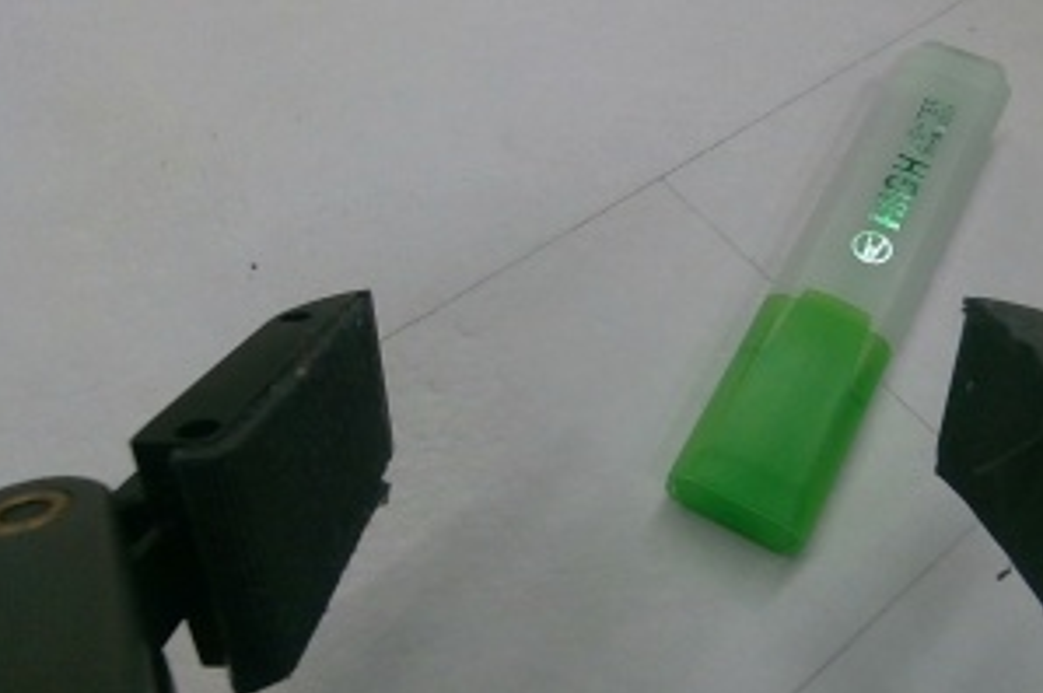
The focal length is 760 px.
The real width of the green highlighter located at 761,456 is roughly 25 mm.
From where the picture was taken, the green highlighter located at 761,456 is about 124 mm away.
